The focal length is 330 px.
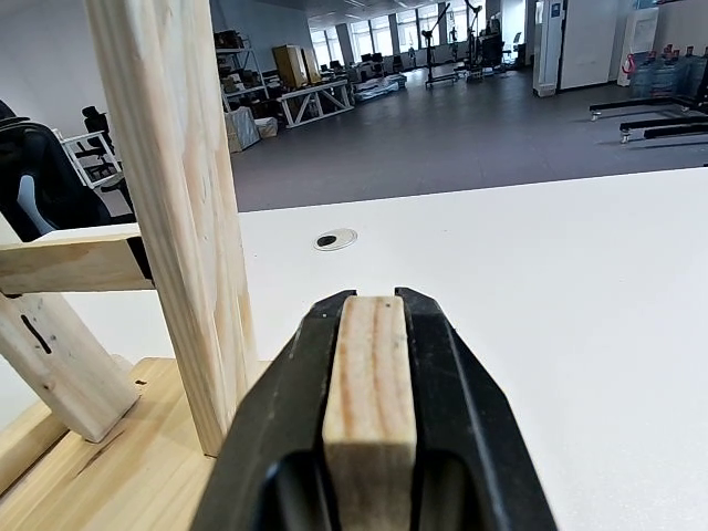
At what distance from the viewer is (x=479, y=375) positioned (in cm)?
6.5

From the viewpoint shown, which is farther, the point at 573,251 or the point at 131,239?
the point at 573,251

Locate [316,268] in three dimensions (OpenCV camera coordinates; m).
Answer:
(-0.059, -0.016, 0.404)

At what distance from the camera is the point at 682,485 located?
160 millimetres

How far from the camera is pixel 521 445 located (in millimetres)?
60

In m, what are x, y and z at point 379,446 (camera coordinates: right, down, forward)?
(0.002, 0.030, 0.061)

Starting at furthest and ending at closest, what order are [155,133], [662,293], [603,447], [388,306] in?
[662,293]
[603,447]
[155,133]
[388,306]

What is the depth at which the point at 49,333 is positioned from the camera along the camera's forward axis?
0.194m

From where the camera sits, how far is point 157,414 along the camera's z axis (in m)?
0.225

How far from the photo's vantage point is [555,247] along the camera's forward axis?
1.126 ft

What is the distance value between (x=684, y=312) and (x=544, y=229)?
15.7 centimetres

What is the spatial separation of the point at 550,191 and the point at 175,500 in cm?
49.3

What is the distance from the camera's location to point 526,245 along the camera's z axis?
0.357 meters

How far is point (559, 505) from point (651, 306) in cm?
17.7

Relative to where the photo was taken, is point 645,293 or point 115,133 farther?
point 645,293

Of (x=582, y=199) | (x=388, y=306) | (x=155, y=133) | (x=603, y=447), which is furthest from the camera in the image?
(x=582, y=199)

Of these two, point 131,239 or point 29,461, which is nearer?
point 131,239

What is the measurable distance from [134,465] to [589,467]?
0.253m

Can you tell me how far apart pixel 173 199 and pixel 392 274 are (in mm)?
262

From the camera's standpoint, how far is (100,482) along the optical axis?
190mm

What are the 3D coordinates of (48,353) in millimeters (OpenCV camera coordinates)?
(-184, 42, 193)

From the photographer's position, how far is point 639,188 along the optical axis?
0.407 m

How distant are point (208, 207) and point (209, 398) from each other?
91mm
